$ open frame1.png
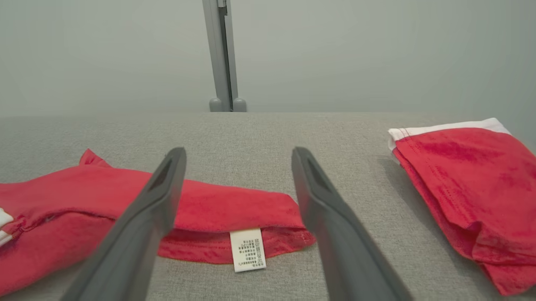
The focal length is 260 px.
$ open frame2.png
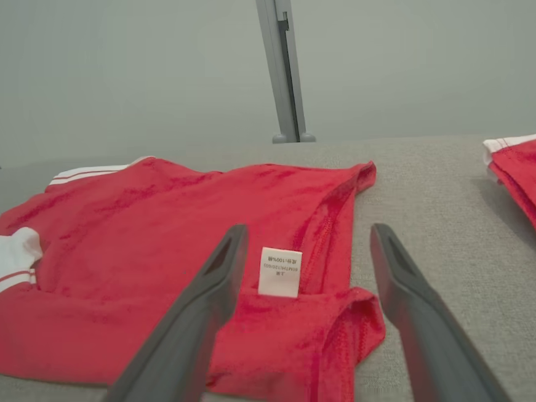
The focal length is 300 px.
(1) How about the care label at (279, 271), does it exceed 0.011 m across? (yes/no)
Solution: Yes
